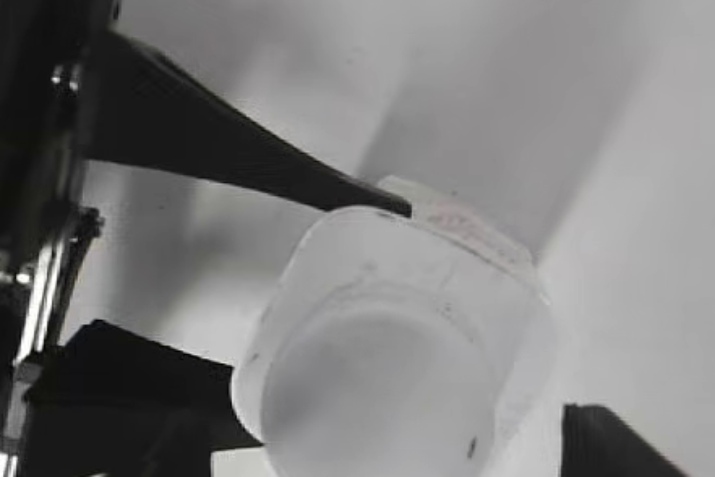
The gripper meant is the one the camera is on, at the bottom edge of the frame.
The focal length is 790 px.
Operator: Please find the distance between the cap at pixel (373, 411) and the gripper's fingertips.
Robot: 0.5 in
